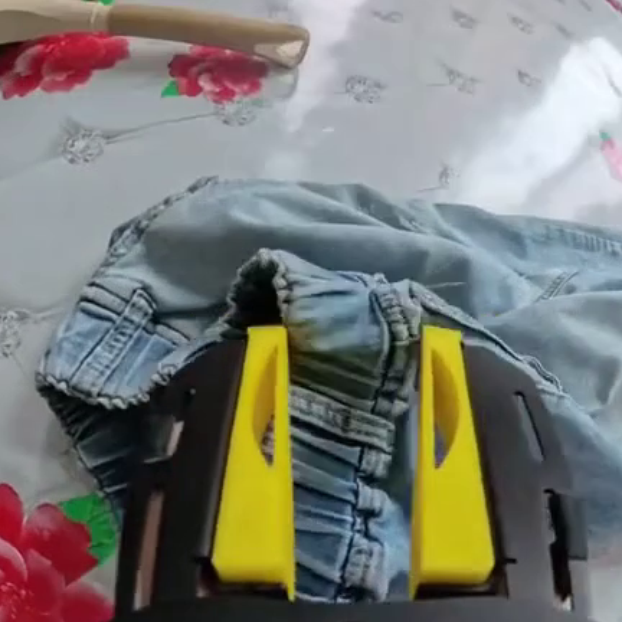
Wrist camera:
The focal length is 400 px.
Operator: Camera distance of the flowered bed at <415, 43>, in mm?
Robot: 354 mm.
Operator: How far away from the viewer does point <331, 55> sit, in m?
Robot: Close to 0.323 m.
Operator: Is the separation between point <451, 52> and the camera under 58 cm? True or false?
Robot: True.
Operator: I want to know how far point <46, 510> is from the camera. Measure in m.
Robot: About 0.189 m from the camera.
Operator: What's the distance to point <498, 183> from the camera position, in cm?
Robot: Depth: 31.8 cm.
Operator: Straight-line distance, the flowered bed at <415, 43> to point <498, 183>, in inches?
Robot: Around 7.0 in.
